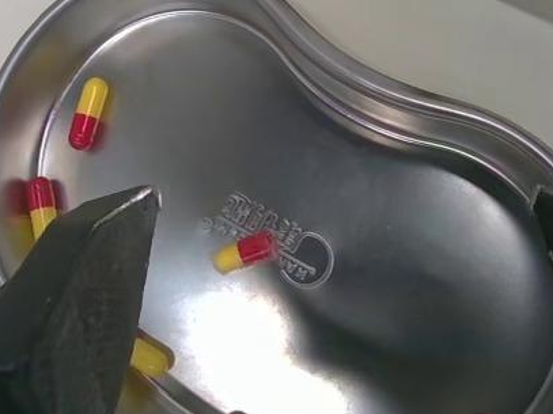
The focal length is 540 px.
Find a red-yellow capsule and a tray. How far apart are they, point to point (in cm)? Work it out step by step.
Red-yellow capsule: pixel (93, 98), depth ≈ 16.8 cm
Tray: pixel (404, 321), depth ≈ 14.4 cm
Difference across the image ≈ 11.3 cm
Depth difference = 16.8 - 14.4 = 2.4 cm
Distance = sqrt(difference across the image^2 + depth difference^2) = sqrt(11.3^2 + 2.4^2) = 11.6 cm
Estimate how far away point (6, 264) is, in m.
0.152
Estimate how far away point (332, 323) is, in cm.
14.9
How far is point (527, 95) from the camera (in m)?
0.152
